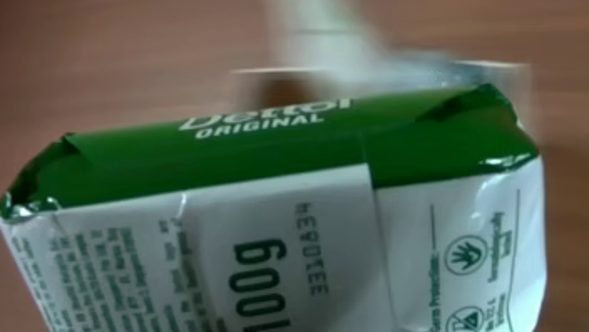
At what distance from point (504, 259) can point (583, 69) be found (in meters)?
0.387

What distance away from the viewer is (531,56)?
0.408m

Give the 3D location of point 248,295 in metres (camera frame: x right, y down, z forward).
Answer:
(-0.005, 0.014, 0.059)

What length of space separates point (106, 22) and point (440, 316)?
0.698 m

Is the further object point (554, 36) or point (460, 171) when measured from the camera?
point (554, 36)

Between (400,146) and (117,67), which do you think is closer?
(400,146)

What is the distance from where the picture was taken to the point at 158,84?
60.2 centimetres

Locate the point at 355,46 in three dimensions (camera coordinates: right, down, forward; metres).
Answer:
(0.056, -0.107, 0.494)

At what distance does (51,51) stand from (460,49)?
0.520 m

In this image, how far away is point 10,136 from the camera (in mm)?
694

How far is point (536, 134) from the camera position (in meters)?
0.383

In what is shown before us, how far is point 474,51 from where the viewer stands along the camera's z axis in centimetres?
43.4

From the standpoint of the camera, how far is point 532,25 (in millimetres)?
417

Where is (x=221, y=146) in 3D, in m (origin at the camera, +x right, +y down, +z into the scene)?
(-0.008, -0.002, 0.060)

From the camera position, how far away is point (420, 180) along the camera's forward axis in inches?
2.16

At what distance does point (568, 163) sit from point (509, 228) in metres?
0.351

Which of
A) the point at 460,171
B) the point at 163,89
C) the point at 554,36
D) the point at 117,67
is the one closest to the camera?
the point at 460,171

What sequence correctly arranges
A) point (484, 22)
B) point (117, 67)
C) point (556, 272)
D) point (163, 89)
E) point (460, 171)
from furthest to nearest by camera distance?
point (117, 67), point (163, 89), point (484, 22), point (556, 272), point (460, 171)

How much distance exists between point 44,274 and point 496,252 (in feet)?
0.157

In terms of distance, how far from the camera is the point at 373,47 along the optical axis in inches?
19.03

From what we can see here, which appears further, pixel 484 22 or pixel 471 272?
pixel 484 22

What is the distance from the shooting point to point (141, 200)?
0.186 ft

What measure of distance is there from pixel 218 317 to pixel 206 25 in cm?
57.1
